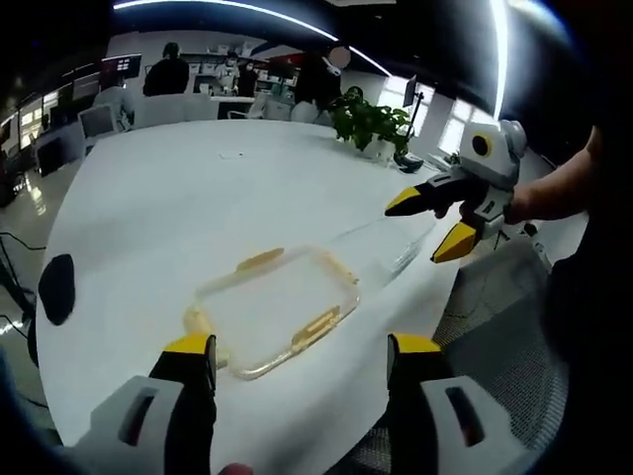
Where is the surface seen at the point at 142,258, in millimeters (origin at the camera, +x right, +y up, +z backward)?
(-212, -24, -198)

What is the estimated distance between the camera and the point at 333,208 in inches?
16.23

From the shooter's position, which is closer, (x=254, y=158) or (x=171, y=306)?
(x=171, y=306)

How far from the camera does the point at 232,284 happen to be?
0.22 metres

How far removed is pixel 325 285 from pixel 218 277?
0.422 ft

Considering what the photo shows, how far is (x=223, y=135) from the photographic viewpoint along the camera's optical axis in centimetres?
65.9

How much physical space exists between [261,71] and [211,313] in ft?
16.05

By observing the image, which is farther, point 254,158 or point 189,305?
point 254,158

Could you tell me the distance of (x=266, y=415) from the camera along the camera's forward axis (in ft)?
0.40

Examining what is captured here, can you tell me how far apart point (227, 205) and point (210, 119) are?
915 mm

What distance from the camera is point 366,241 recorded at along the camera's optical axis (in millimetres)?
351

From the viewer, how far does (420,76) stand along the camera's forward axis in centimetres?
373.9

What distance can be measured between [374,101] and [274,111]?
3926 millimetres

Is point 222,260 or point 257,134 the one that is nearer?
point 222,260

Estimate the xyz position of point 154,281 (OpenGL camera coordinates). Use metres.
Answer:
(-0.177, -0.047, -0.184)

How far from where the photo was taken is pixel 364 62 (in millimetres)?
4231

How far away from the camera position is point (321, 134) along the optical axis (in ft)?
3.50

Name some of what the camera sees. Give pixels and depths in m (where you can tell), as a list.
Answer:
- clear plastic food container [277,309]
- potted plant [371,124]: 0.734 m
- white table [198,198]: 0.324 m
